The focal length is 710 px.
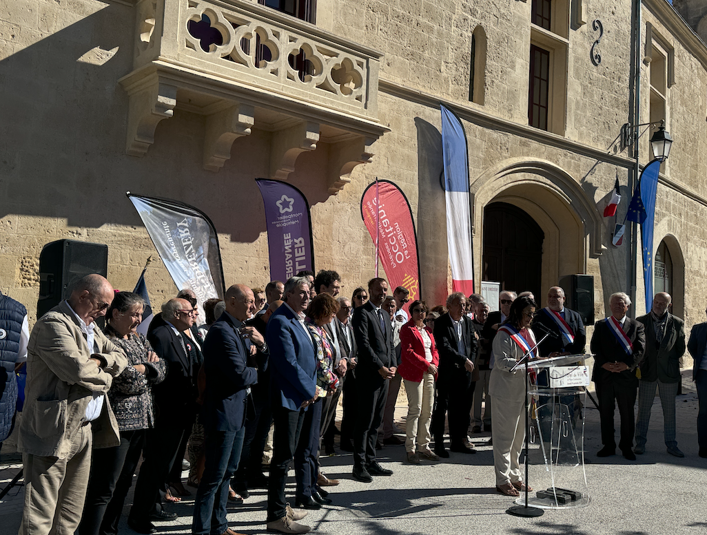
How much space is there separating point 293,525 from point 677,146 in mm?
17605

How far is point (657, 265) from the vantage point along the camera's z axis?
18636mm

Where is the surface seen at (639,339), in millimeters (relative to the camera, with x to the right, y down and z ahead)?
(3213, 803, 8109)

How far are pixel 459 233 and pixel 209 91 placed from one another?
4.92 meters

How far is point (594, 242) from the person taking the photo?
1464cm

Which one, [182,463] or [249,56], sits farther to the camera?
[249,56]

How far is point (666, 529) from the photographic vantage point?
17.2 ft

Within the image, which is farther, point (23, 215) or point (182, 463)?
point (23, 215)

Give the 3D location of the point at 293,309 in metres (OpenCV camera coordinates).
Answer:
(-0.43, 0.30, 5.15)

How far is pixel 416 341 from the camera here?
24.6 ft

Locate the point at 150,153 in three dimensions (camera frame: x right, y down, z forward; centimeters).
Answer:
(-241, -136, 837)

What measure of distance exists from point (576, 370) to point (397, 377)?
2.65 meters

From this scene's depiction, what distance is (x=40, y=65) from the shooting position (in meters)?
7.56

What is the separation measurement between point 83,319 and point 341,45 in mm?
6602

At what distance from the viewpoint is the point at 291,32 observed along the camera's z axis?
887 centimetres

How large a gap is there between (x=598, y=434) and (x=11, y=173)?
7765mm

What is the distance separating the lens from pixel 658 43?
700 inches

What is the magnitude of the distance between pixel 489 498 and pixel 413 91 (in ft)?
22.5

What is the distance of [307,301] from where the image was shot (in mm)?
5160

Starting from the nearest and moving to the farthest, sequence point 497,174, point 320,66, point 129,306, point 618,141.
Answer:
1. point 129,306
2. point 320,66
3. point 497,174
4. point 618,141

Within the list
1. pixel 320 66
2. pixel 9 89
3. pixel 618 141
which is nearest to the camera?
pixel 9 89

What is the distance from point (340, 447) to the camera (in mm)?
8149

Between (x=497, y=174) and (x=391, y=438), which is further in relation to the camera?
(x=497, y=174)
